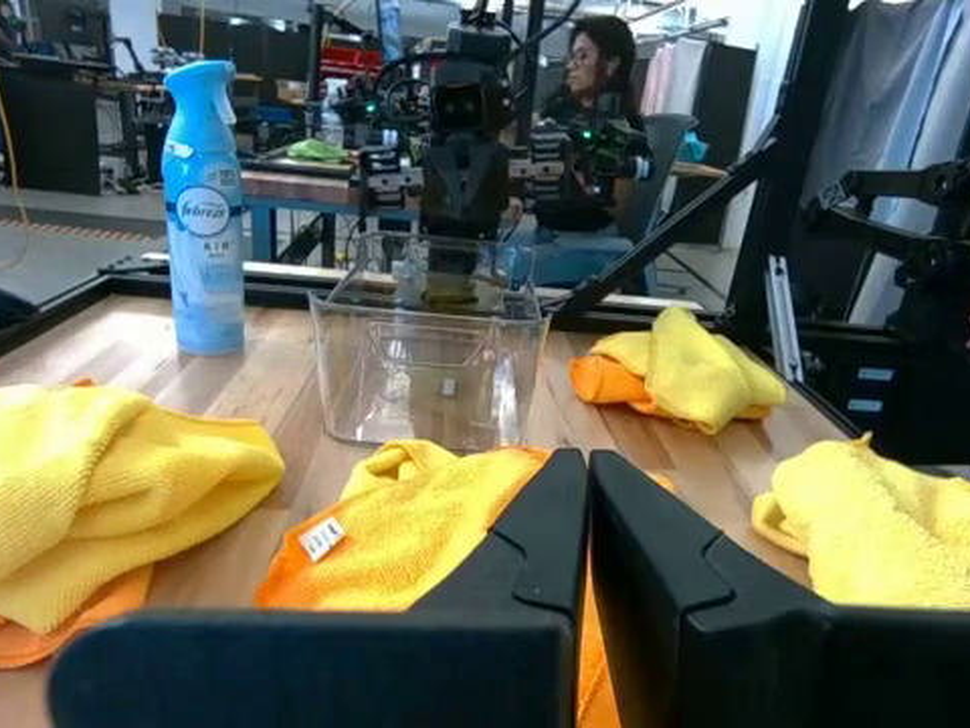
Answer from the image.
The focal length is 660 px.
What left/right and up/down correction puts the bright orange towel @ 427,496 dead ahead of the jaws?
6.8 cm left and 13.1 cm down
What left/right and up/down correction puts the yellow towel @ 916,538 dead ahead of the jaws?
17.9 cm right and 13.2 cm down
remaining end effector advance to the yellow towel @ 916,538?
~17.7 cm
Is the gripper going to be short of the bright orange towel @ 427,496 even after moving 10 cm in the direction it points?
Yes
